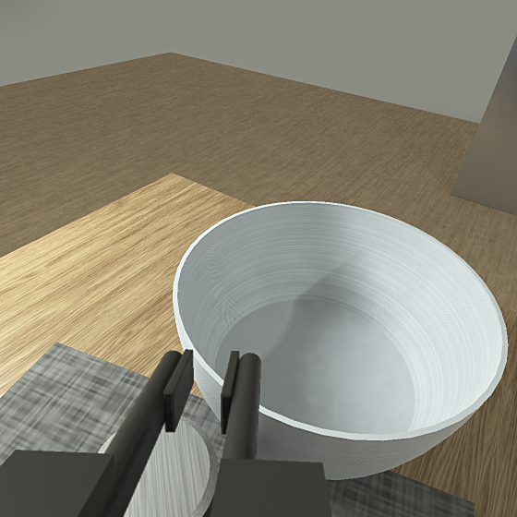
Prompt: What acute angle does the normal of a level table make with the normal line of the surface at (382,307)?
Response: 72 degrees.

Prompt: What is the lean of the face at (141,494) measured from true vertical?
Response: 90 degrees.

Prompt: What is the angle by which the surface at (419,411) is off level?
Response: 69 degrees.

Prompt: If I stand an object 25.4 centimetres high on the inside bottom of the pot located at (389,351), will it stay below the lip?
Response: No.

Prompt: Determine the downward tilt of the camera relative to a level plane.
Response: 39 degrees.

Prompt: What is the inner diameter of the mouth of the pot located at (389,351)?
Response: 24.7 centimetres.

